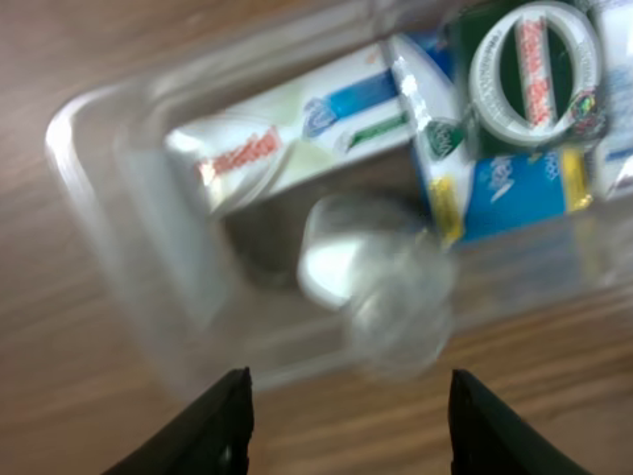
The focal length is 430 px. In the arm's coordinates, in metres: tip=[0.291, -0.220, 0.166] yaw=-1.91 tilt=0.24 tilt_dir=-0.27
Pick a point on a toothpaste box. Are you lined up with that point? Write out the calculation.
Toothpaste box: at (327, 119)
Spot straight below the gripper: (357, 264)
Gap right in the picture ≈ -0.016 m
Gap up in the picture ≈ 0.066 m
Picture right, in the arm's axes = (cos(yaw), sin(yaw)) = (cos(-1.91), sin(-1.91)) = (-0.333, -0.943)
Picture up, in the arm's axes = (-sin(yaw), cos(yaw)) = (0.943, -0.333)
Move = gap right × picture right + gap up × picture up = -0.016 × (-0.333, -0.943) + 0.066 × (0.943, -0.333) = (0.068, -0.007) m
New position = tip + move = (0.291, -0.220) + (0.068, -0.007) = (0.359, -0.227) m
Distance to move = √(0.068² + (-0.007)²) = 0.068 m
Lined up (within 0.02 m)? 0.068 ≥ 0.02, so no
